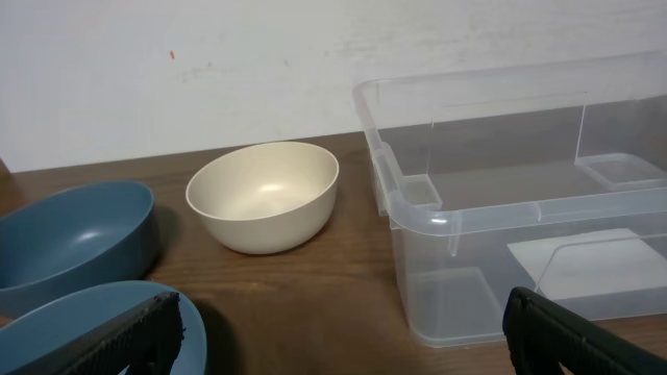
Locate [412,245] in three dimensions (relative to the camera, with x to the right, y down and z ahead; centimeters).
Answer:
(4.4, 3.3, 19.4)

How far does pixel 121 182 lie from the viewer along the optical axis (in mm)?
378

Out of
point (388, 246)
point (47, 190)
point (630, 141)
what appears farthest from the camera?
point (47, 190)

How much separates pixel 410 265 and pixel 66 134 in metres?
0.639

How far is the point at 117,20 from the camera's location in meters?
0.491

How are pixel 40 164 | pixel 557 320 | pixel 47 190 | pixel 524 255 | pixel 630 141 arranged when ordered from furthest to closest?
pixel 40 164 > pixel 47 190 > pixel 630 141 > pixel 524 255 > pixel 557 320

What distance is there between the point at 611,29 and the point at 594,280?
20.75 inches

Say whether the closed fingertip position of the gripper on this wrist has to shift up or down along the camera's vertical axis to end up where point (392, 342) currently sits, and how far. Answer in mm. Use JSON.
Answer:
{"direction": "down", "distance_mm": 84}

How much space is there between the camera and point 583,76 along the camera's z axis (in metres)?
0.392

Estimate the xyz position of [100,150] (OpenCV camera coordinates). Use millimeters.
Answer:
(-414, -67, 591)

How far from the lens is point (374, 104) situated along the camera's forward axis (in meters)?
0.386

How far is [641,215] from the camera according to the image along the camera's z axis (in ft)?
0.574

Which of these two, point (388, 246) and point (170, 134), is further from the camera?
point (170, 134)

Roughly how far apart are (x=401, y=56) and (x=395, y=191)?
41.0cm

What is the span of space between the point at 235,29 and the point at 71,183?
357 mm

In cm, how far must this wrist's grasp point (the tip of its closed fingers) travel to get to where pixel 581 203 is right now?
15.2

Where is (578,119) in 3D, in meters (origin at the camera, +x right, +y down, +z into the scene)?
(0.303, -0.086, 0.417)

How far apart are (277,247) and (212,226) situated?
0.066 meters

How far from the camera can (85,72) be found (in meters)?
0.524

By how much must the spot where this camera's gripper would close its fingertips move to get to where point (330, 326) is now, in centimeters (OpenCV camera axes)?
(-0.3, 7.8, 17.7)

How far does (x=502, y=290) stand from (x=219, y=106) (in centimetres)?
50.6

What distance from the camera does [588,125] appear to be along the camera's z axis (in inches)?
16.62

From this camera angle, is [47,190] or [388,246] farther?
[47,190]

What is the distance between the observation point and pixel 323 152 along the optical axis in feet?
1.268

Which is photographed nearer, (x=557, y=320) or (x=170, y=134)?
(x=557, y=320)

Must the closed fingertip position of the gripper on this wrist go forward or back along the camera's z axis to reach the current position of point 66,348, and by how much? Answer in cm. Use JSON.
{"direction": "back", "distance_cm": 3.2}

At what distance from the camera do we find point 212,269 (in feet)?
1.113
